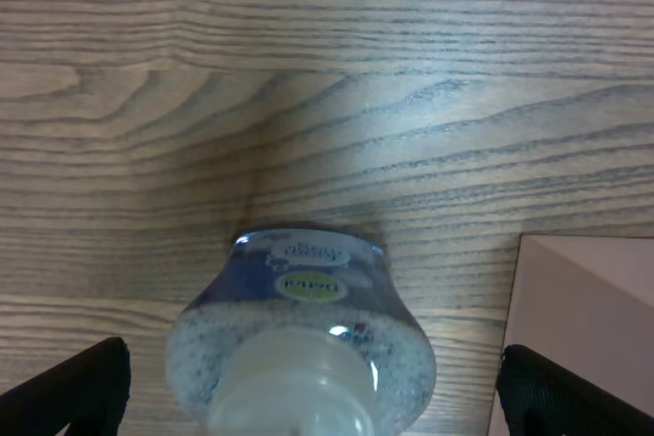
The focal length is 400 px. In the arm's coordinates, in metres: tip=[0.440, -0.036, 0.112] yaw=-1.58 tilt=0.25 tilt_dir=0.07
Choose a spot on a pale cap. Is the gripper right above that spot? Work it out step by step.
Pale cap: at (297, 351)
Spot straight below the gripper: (313, 358)
Gap right in the picture ≈ -0.003 m
Gap up in the picture ≈ 0.002 m
Picture right, in the arm's axes = (cos(yaw), sin(yaw)) = (cos(-1.58), sin(-1.58)) = (-0.009, -1.000)
Picture up, in the arm's axes = (-sin(yaw), cos(yaw)) = (1.000, -0.009)
Move = gap right × picture right + gap up × picture up = -0.003 × (-0.009, -1.000) + 0.002 × (1.000, -0.009) = (0.002, 0.003) m
Target = tip + move = (0.440, -0.036) + (0.002, 0.003) = (0.442, -0.033) m
Length of the move = √(0.002² + 0.003²) = 0.004 m
Lined up (within 0.02 m)? 0.004 < 0.02, so yes
